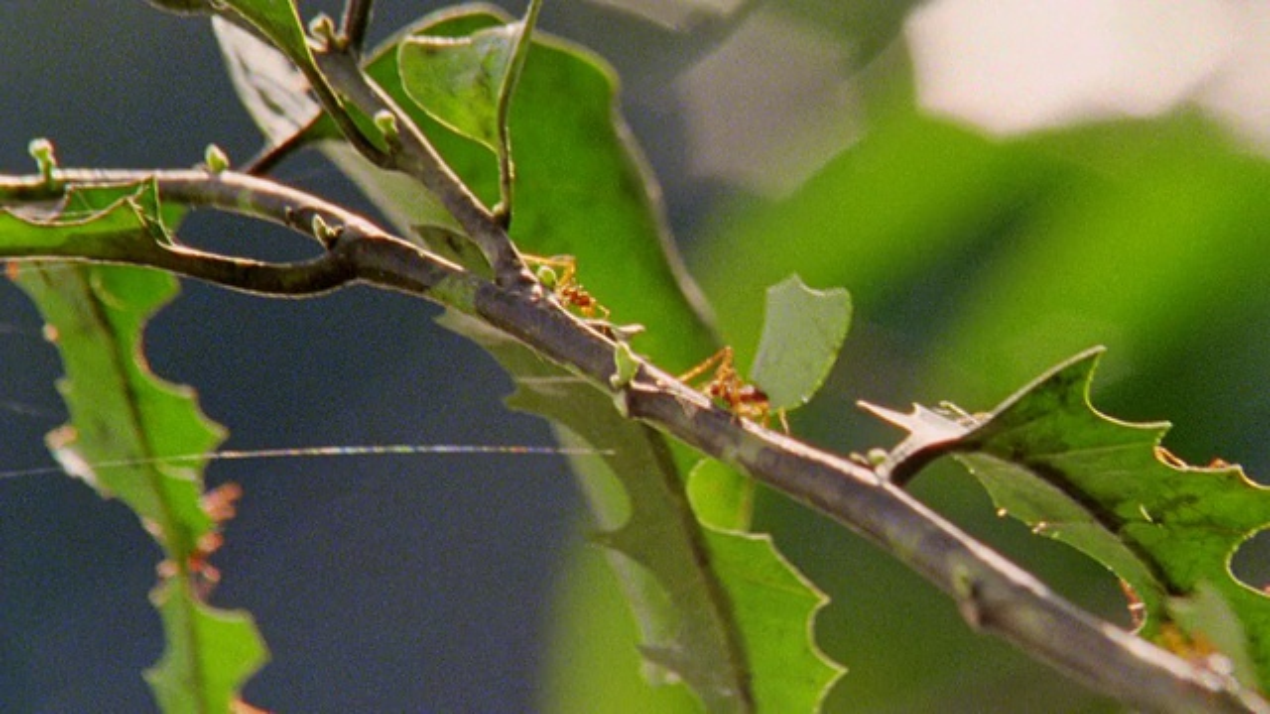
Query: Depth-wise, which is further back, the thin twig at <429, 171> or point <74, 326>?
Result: point <74, 326>
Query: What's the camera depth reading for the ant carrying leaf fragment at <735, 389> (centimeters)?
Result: about 27 centimeters
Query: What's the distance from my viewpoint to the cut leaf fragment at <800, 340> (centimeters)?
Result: about 27 centimeters
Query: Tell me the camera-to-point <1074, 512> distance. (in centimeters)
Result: about 26 centimeters
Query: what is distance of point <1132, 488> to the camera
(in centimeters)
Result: about 26 centimeters
